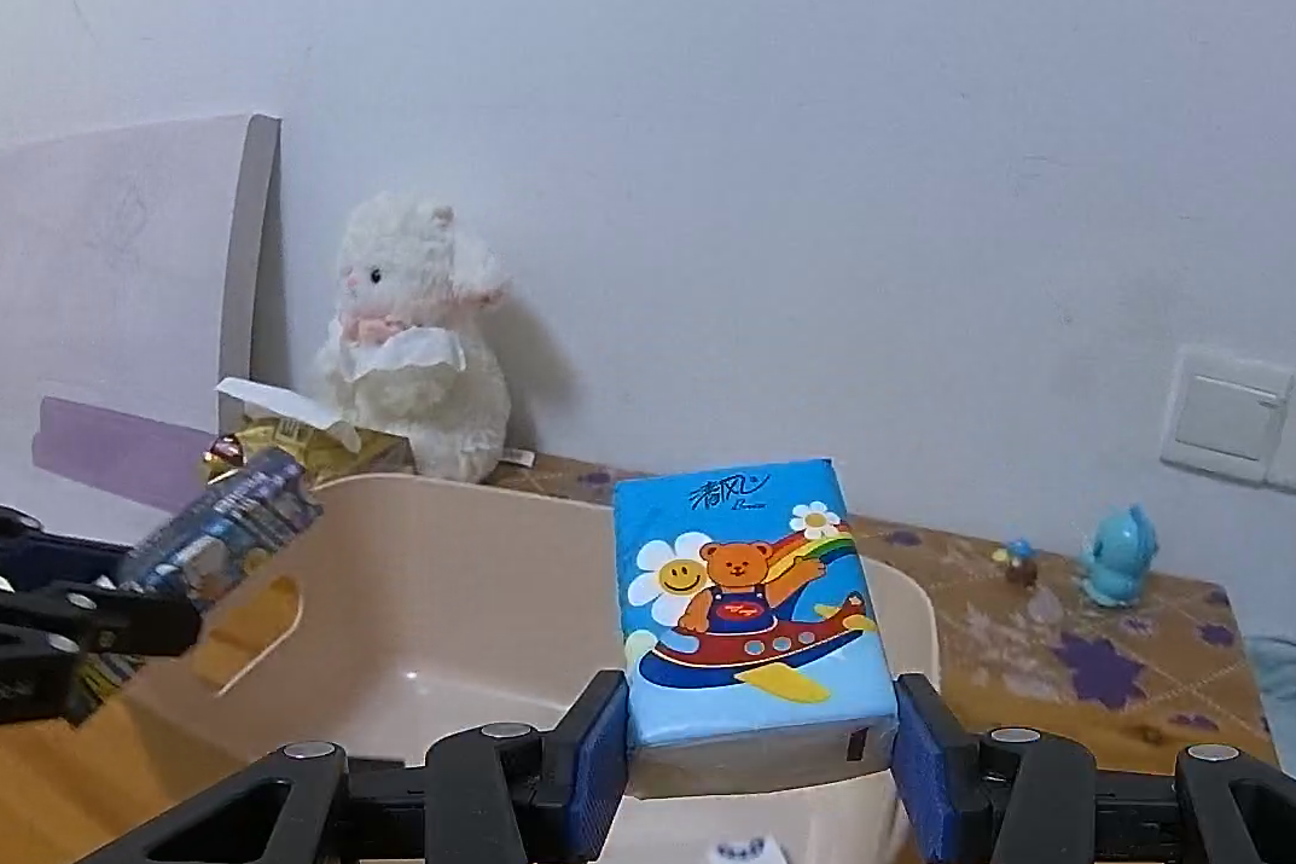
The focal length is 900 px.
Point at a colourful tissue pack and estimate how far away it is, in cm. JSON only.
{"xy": [759, 678], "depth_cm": 13.5}
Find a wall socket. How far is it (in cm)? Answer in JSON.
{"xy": [1255, 422], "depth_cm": 58.9}
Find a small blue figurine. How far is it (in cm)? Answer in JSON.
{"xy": [1121, 554], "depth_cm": 57.8}
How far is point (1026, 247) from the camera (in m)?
0.59
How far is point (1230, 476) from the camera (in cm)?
61.2
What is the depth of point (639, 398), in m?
0.71
